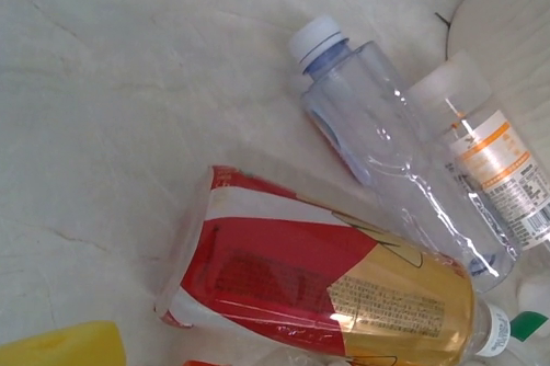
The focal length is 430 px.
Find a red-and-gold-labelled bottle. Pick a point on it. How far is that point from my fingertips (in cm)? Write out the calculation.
Where the fingertips would meet: pixel (338, 343), depth: about 9.3 cm
Red-and-gold-labelled bottle: pixel (320, 295), depth: about 17.2 cm
Forward = object depth - fingertip depth = 17.2 - 9.3 = 7.9 cm
Right of the fingertips: about -0.6 cm
Down from the fingertips: about 1.0 cm
Straight-line distance = sqrt(forward^2 + right^2 + down^2) = sqrt(7.9^2 + (-0.6)^2 + 1.0^2) = 8.0 cm
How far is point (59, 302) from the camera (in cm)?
18.4
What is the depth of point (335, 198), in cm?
26.3
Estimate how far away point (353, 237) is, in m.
0.186
